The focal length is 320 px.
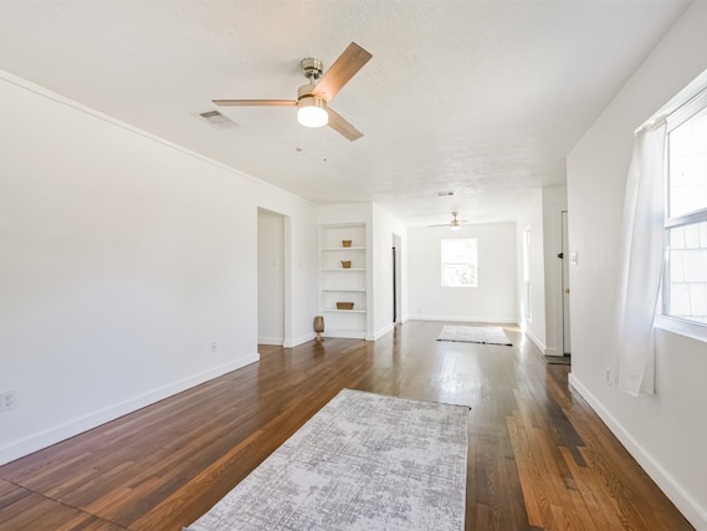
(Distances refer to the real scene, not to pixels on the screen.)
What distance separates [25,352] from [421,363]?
150 inches

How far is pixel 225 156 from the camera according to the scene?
364 cm

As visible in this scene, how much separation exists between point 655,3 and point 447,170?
8.26 ft

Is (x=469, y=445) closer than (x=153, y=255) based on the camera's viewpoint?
Yes

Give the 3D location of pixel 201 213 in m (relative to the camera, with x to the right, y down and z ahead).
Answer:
(-1.69, -0.59, 3.71)

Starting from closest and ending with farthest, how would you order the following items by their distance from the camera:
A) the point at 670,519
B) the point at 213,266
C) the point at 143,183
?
the point at 670,519
the point at 143,183
the point at 213,266

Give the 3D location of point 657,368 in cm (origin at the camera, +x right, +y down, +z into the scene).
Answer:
(177, 60, 176)

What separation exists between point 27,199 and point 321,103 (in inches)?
85.9

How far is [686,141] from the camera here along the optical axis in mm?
1646

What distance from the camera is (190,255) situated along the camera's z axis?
141 inches

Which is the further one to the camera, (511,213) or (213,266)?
(511,213)

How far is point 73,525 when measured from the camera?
164cm

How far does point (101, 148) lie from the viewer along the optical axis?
109 inches

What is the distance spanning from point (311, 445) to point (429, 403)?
1.20 metres

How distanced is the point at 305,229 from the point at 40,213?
146 inches

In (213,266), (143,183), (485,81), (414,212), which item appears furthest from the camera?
(414,212)

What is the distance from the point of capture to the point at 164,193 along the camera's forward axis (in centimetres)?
329

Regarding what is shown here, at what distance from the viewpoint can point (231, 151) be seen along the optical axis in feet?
11.4

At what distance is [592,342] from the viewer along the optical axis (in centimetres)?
277

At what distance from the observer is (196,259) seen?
12.0 feet

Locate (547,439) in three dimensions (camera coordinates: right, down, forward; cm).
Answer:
(142, 127, 226)

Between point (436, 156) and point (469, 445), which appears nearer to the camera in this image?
point (469, 445)

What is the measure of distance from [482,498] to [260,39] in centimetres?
278
